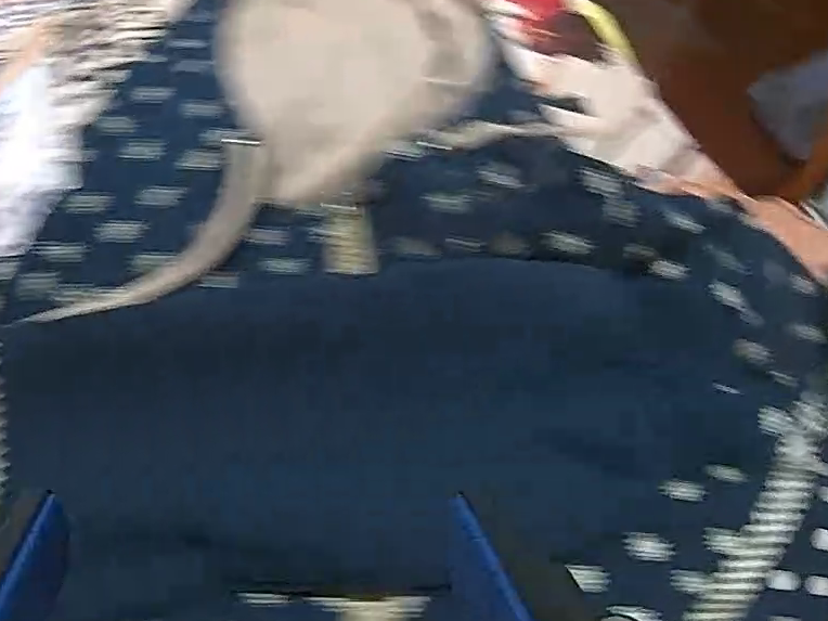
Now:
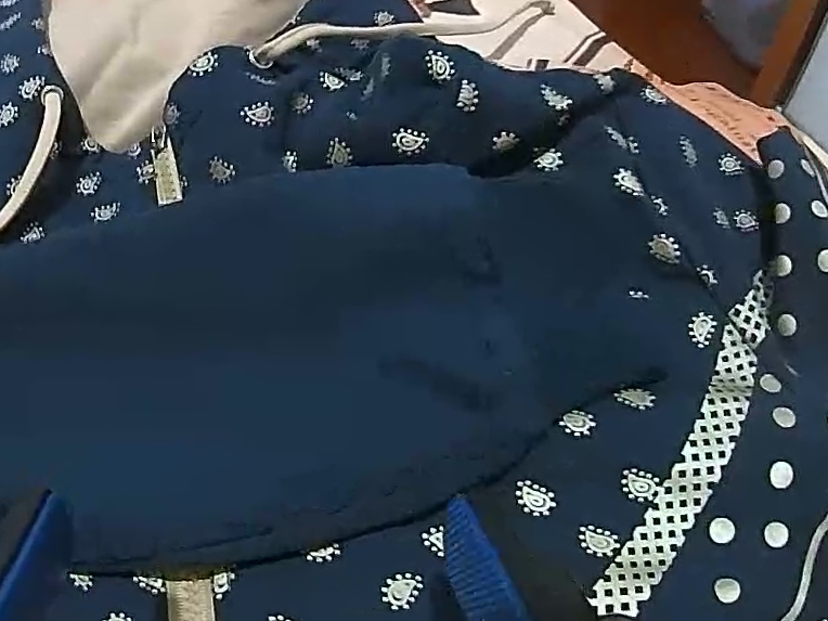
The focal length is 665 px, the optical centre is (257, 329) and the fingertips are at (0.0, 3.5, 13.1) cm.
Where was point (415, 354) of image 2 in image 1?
[563, 426]
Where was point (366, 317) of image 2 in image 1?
[532, 390]
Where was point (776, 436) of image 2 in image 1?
[822, 509]
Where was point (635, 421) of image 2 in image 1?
[718, 489]
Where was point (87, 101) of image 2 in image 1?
[270, 157]
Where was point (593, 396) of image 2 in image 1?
[689, 468]
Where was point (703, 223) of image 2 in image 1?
[778, 332]
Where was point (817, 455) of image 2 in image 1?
out of view
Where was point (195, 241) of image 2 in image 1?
[394, 308]
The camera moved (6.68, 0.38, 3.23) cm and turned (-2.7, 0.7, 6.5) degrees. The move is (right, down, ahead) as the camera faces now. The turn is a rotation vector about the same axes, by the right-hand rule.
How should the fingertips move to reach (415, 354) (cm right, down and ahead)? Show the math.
Same point in image 1: (563, 426)
Lens distortion: too large to triangulate
Depth ≈ 20.1 cm
Right of the camera = (x - centre x) * depth / focal length = (415 - 257) * 20.1 / 665 = 4.8 cm
Down from the camera = (y - centre y) * depth / focal length = (354 - 329) * 20.1 / 665 = 0.8 cm
From the fingertips = (right, down, depth) - fingertips = (4.8, 0.8, 20.1) - (0.0, 3.5, 13.1) = (4.8, -2.7, 7.0) cm
Between the fingers? no
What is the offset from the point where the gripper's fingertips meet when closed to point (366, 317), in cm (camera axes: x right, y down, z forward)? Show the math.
Same point in image 1: (532, 390)
Lens distortion: too large to triangulate
Depth ≈ 20.6 cm
Right of the camera = (x - centre x) * depth / focal length = (366 - 257) * 20.6 / 665 = 3.4 cm
Down from the camera = (y - centre y) * depth / focal length = (317 - 329) * 20.6 / 665 = -0.4 cm
From the fingertips = (right, down, depth) - fingertips = (3.4, -0.4, 20.6) - (0.0, 3.5, 13.1) = (3.4, -3.9, 7.5) cm
Between the fingers? no
